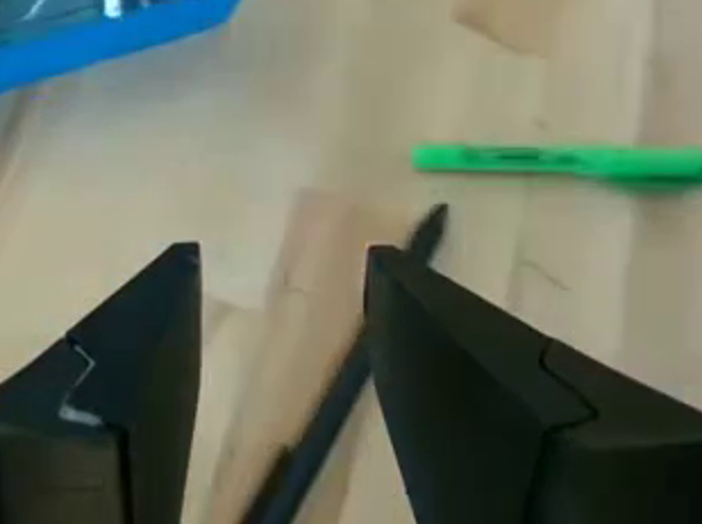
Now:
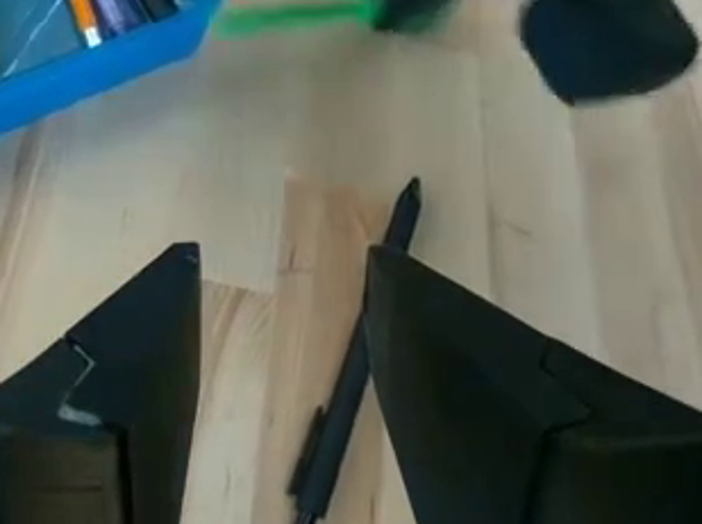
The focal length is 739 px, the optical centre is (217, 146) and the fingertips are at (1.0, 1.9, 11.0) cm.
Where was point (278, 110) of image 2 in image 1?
[307, 101]
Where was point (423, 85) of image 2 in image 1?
[475, 92]
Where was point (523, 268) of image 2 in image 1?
[544, 314]
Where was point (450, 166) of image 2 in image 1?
[485, 194]
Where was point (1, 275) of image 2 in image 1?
out of view
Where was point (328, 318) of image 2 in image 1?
[316, 347]
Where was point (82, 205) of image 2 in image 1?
[70, 187]
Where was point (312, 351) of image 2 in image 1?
[293, 380]
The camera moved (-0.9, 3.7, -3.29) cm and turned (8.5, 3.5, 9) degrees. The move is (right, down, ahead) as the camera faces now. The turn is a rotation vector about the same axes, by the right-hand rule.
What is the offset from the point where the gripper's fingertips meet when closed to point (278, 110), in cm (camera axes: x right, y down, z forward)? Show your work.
Match in image 1: (307, 101)
Lens distortion: small
Corrected for the turn = (307, 101) rotated by (-8.5, -3.5, -9) degrees = (262, 200)
Disparity in y = 200 - 110 = 90 px
Pixels from centre = 200 - 146 = 54 px
Depth = (focal length * move down - pixels from centre * move ahead) / disparity = (739 * 3.7 - 54 * (-3.29)) / 90 = (2734.3 - (-177.66)) / 90 = 2911.96 / 90 = 32.4 cm
Right of the camera = (x - centre x) * depth / focal length = (278 - 217) * 32.4 / 739 = 2.7 cm
Down from the camera = (y - centre y) * depth / focal length = (110 - 146) * 32.4 / 739 = -1.6 cm
Offset = (right, down, depth) - fingertips = (2.7, -1.6, 32.4) - (1.0, 1.9, 11.0) = (1.7, -3.5, 21.4) cm
Between the fingers? no
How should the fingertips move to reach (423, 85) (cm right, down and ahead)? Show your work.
Match in image 1: (475, 92)
Lens distortion: small
Corrected for the turn = (475, 92) rotated by (-8.5, -3.5, -9) degrees = (422, 166)
Disparity in y = 166 - 85 = 81 px
Pixels from centre = 166 - 146 = 20 px
Depth = (focal length * move down - pixels from centre * move ahead) / disparity = (739 * 3.7 - 20 * (-3.29)) / 81 = (2734.3 - (-65.8)) / 81 = 2800.1 / 81 = 34.6 cm
Right of the camera = (x - centre x) * depth / focal length = (423 - 217) * 34.6 / 739 = 9.6 cm
Down from the camera = (y - centre y) * depth / focal length = (85 - 146) * 34.6 / 739 = -2.9 cm
Offset = (right, down, depth) - fingertips = (9.6, -2.9, 34.6) - (1.0, 1.9, 11.0) = (8.6, -4.8, 23.6) cm
Between the fingers? no
